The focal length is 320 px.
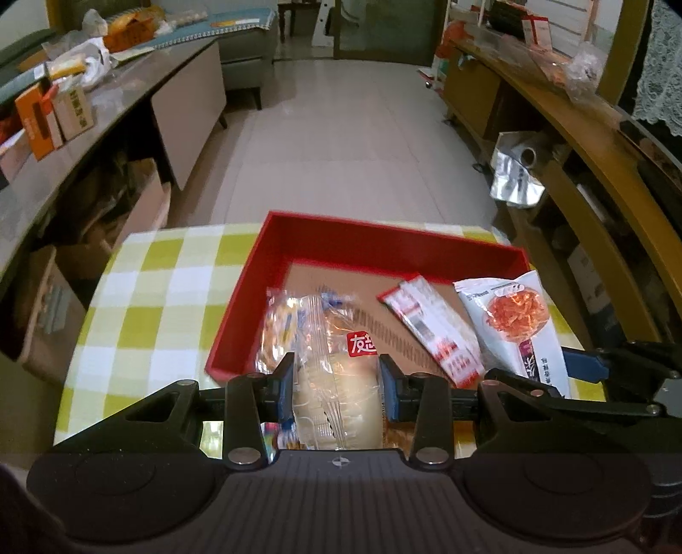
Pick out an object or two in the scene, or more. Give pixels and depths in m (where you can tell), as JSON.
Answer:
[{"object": "red tray", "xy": [362, 237], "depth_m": 0.331}, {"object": "yellow-checked table", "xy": [140, 307], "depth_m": 0.327}, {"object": "cluttered low cabinet", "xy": [117, 106], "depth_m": 0.414}, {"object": "clear-wrapped bread pack", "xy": [336, 396]}, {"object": "red-white packet", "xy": [434, 328], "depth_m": 0.312}]

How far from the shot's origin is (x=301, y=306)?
0.297 m

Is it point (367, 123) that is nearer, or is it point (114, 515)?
point (114, 515)

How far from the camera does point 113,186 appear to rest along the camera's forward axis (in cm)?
51.6

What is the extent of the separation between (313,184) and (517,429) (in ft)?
2.972

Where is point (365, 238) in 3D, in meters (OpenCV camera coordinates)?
(0.026, -0.052, 0.333)

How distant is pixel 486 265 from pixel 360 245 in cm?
14.5

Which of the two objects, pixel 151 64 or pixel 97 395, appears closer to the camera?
pixel 97 395

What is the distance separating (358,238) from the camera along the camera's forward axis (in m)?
0.333

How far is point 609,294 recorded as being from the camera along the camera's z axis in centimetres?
37.7

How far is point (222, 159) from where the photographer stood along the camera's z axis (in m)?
0.968

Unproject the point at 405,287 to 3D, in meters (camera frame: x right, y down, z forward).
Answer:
(0.070, -0.001, 0.342)

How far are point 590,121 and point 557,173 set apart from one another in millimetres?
259

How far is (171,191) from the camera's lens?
0.688 meters

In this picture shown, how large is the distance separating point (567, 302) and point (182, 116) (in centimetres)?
99.2

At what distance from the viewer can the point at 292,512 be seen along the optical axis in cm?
4.4

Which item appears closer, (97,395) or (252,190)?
(97,395)

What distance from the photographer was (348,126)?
1.124 metres
